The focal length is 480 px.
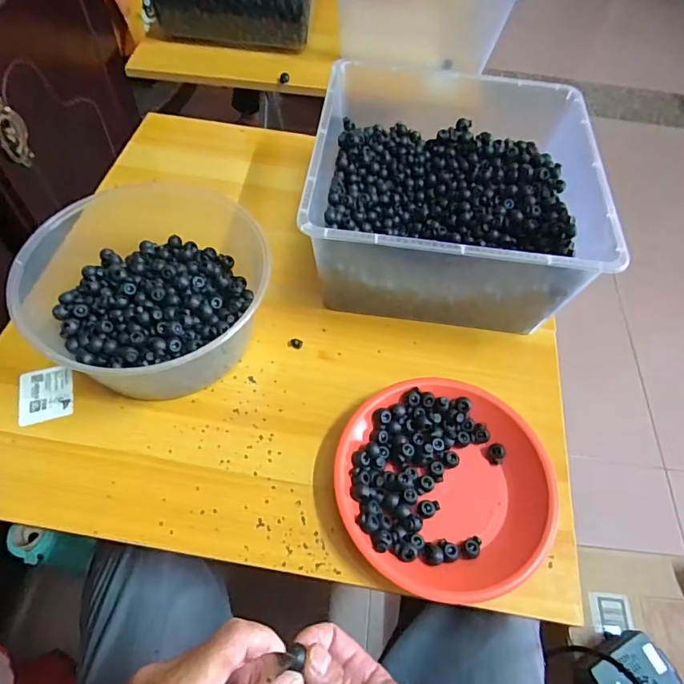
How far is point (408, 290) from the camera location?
1.676 ft

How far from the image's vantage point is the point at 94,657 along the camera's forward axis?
44.1cm

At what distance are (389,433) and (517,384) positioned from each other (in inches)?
6.22

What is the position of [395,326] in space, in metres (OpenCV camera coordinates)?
(0.061, -0.018, 0.556)

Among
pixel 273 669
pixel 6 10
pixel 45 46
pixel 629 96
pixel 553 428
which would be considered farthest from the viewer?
pixel 629 96

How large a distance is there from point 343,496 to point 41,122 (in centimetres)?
61.6

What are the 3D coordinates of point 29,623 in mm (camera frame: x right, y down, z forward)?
(-522, 470, 806)

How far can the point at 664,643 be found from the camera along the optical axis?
54.8 centimetres

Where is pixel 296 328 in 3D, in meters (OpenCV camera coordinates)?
(-0.050, -0.015, 0.539)

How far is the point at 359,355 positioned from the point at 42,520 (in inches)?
12.94

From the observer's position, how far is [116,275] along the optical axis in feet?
1.630

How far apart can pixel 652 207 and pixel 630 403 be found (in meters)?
0.884

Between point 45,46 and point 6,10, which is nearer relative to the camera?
point 6,10

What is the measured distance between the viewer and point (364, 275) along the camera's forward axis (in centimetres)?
49.8

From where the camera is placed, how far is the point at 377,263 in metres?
0.492

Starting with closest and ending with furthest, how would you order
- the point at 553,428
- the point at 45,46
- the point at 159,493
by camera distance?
the point at 159,493, the point at 553,428, the point at 45,46

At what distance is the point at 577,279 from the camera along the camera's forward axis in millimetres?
466

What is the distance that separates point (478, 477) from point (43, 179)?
667mm

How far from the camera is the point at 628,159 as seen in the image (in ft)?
5.273

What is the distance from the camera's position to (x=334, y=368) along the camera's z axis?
517 mm

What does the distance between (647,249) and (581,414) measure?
33.07 inches

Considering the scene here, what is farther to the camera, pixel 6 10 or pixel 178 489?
pixel 6 10

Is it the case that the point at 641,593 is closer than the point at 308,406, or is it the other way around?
the point at 308,406
